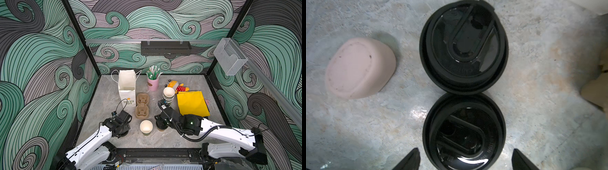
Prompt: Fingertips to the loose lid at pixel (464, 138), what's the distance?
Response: 2.0 cm.

